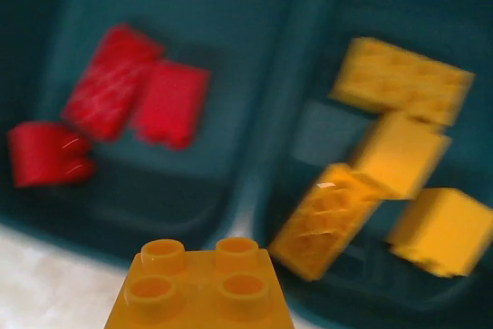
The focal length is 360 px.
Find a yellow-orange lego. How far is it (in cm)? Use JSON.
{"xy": [441, 233], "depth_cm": 19.4}
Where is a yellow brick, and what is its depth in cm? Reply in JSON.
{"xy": [403, 149], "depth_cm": 19.3}
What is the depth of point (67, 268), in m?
0.248
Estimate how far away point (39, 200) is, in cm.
22.8
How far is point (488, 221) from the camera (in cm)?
19.1
